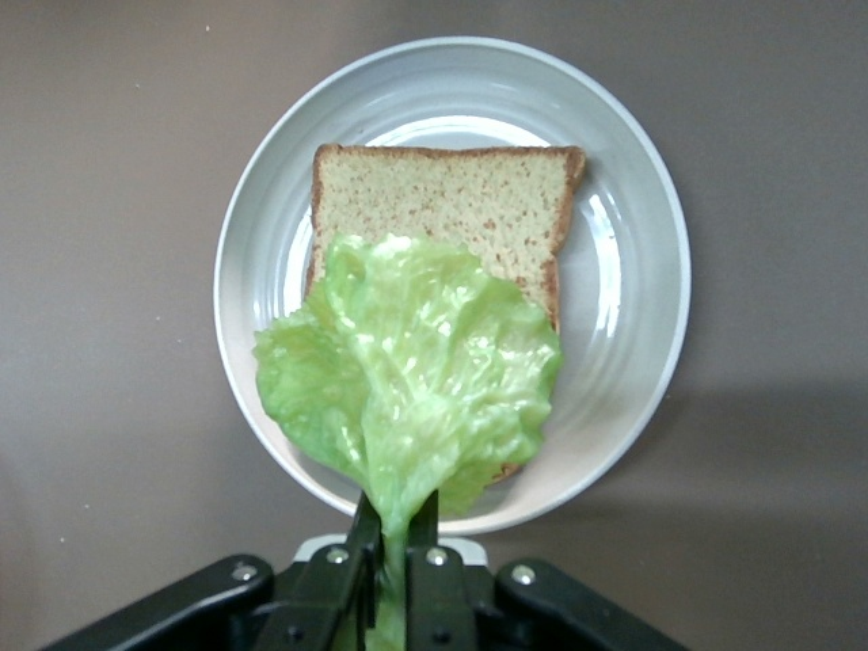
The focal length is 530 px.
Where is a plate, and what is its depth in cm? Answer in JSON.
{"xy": [465, 91], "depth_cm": 21.7}
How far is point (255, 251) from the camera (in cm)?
23.9
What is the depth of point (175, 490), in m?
0.275
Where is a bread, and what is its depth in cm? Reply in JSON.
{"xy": [498, 200], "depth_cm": 20.2}
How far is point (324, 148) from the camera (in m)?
0.225
